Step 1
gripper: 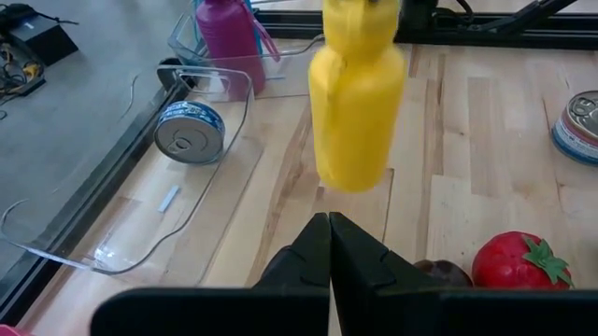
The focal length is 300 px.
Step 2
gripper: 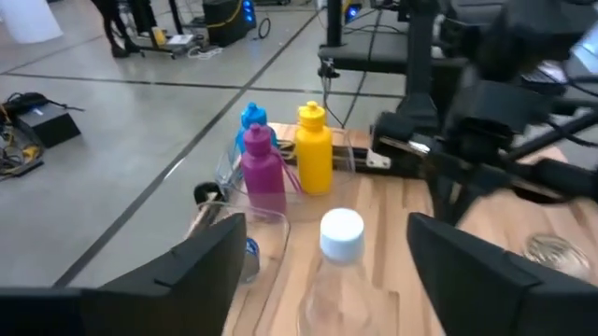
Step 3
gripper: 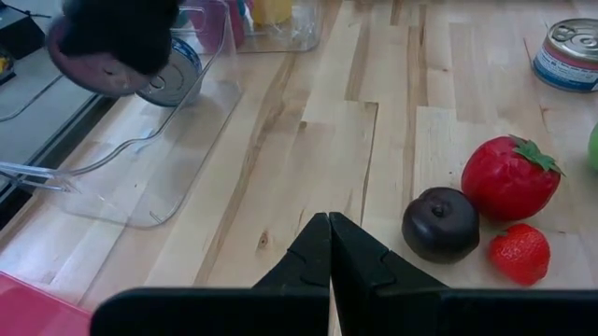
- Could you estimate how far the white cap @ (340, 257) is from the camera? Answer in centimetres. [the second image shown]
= 20.5
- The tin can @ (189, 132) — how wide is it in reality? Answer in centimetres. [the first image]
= 8.6
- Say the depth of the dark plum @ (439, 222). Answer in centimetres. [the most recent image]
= 22.1
